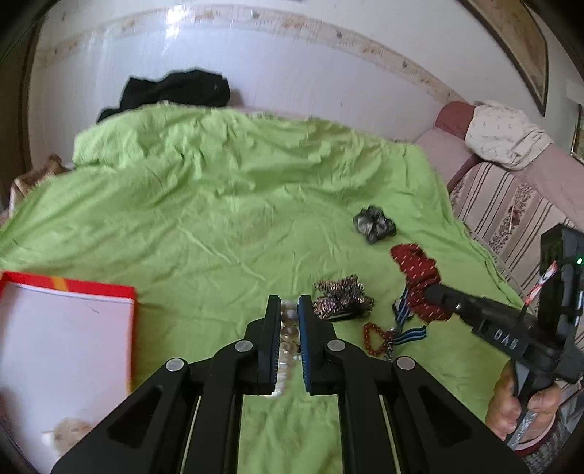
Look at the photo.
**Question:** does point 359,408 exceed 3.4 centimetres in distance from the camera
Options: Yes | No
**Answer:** Yes

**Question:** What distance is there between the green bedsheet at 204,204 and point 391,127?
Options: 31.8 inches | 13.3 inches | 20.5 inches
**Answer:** 31.8 inches

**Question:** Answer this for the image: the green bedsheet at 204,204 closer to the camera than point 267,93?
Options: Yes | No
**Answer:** Yes

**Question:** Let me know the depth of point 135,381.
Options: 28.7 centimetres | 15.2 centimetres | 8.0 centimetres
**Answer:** 15.2 centimetres

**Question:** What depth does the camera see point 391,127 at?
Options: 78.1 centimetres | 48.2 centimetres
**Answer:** 78.1 centimetres

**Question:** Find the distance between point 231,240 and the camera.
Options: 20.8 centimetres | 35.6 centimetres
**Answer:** 35.6 centimetres

